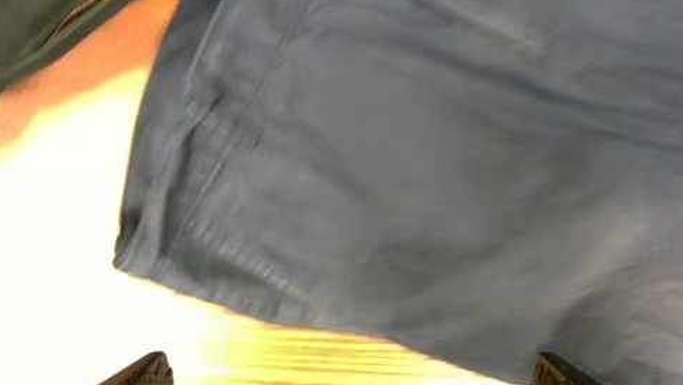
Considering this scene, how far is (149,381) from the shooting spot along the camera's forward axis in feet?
0.277

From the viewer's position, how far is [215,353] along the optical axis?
0.308m

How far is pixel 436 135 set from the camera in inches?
11.61

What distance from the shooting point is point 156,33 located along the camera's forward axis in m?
0.256

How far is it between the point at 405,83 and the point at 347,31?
46 millimetres

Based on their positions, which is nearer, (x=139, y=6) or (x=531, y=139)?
(x=139, y=6)

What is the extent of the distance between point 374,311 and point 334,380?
60 mm

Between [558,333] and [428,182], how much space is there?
170 millimetres

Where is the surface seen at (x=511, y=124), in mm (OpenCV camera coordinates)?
(112, -45, 301)

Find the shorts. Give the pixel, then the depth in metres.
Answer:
[469,169], 0.304 metres

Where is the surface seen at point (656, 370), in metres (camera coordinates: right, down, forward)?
(0.271, 0.152, 0.377)

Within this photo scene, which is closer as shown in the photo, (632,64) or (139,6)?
(139,6)

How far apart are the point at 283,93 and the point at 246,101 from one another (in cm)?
2.2

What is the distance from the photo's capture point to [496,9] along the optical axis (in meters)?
0.282

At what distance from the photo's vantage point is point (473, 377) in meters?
0.347

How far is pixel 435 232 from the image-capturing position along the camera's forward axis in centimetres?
31.2

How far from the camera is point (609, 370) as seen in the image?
1.208 feet

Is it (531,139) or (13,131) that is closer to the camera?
(13,131)
